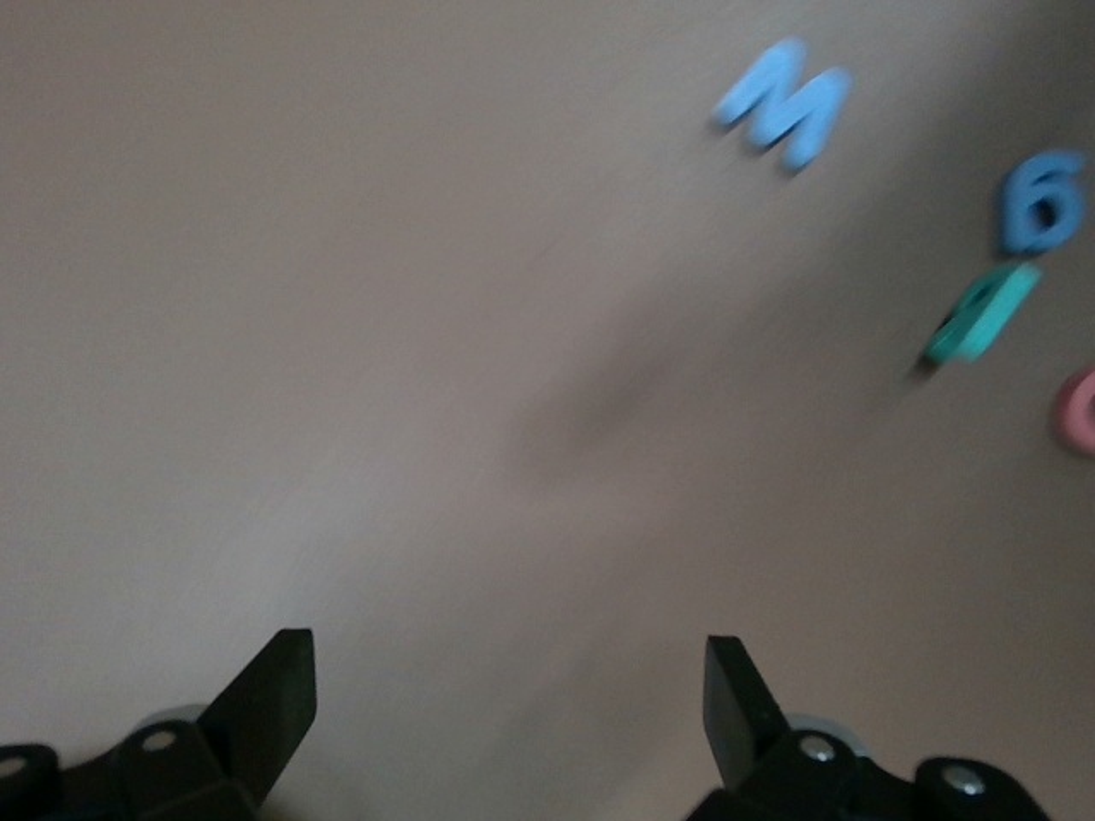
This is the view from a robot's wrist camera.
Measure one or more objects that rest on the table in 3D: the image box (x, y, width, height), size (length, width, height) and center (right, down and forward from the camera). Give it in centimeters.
teal green letter: [924, 263, 116, 101], [3.9, 1.3, 2.3], [15.2, -3.5, 23.3] cm

